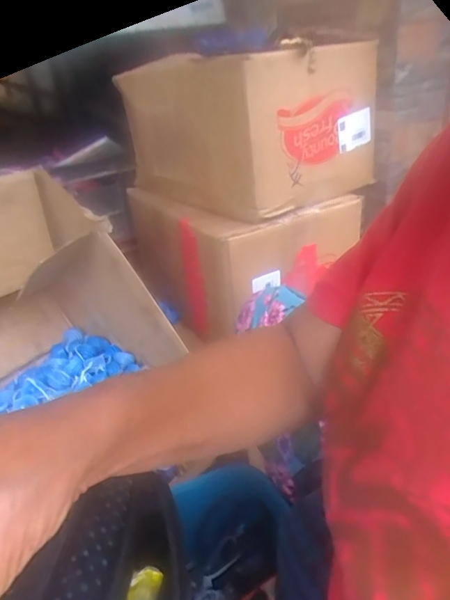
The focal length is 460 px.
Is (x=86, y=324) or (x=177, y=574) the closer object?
(x=177, y=574)

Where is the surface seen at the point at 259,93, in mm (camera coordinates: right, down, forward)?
(43, -259, 575)

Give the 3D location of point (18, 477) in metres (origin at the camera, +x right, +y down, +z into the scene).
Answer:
(-0.064, 0.055, 0.142)

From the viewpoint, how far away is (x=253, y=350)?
0.29 m

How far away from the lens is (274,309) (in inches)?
21.89

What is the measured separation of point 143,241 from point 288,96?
0.41 meters

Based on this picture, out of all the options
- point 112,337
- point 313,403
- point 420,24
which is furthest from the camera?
point 112,337

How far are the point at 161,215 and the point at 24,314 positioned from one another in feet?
0.94

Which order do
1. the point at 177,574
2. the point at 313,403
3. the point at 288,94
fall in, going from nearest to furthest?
1. the point at 177,574
2. the point at 313,403
3. the point at 288,94

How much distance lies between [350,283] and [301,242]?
425 mm

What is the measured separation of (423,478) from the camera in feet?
0.55

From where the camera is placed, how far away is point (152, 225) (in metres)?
0.81

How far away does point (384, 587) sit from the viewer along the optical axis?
0.17 metres

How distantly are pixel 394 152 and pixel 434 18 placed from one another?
19.2 cm

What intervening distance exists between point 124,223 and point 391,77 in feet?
1.87

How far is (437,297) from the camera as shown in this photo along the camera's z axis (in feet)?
0.65

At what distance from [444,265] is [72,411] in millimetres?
166

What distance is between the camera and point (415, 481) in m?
0.17

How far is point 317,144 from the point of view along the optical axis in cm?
65.3

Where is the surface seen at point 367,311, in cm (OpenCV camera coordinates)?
(7.8, 0.6, 25.2)

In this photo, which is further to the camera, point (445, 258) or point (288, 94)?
point (288, 94)

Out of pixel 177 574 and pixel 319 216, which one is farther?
pixel 319 216

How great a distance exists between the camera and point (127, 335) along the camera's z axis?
2.613 ft
